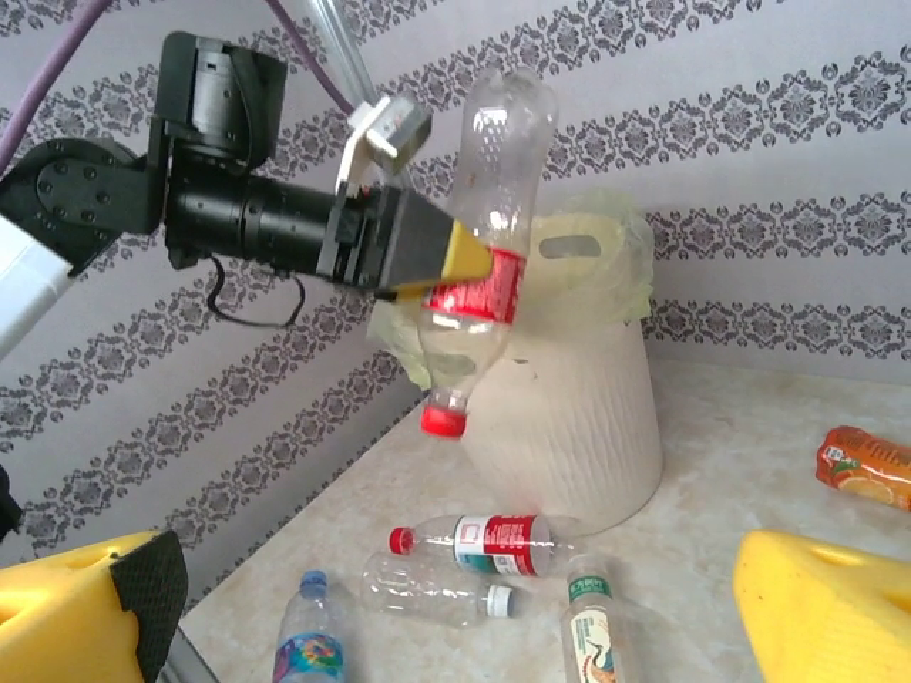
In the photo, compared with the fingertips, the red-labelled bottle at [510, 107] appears higher.
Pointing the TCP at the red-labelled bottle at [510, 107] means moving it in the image up.
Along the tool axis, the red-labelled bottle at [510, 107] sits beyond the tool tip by 309 mm.
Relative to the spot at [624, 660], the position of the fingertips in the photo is higher.
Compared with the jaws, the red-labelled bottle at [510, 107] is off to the right.
